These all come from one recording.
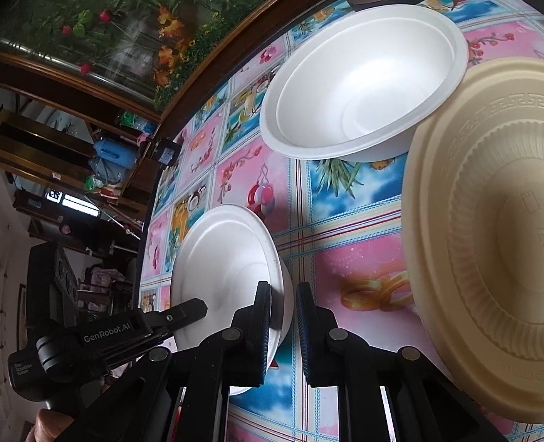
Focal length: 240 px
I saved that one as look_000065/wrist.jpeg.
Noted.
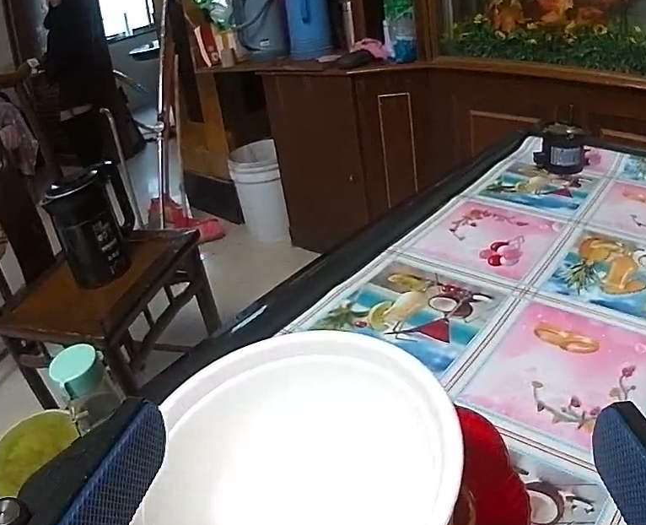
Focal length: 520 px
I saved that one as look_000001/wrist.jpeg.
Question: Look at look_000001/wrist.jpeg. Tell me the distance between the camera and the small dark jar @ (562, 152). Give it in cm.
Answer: 61.7

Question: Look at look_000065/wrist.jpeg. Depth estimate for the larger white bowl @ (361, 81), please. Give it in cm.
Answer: 16.6

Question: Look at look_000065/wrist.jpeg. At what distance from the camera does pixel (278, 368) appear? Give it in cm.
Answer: 14.7

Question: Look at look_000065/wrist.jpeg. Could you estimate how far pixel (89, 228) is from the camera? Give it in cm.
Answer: 287.2

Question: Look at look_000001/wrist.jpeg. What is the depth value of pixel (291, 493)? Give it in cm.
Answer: 23.3

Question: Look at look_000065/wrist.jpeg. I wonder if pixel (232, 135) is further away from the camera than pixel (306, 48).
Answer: yes

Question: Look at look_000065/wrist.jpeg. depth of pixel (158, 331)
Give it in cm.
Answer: 14.6

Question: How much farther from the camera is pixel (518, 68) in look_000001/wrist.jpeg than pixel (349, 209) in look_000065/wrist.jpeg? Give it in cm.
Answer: 116.7

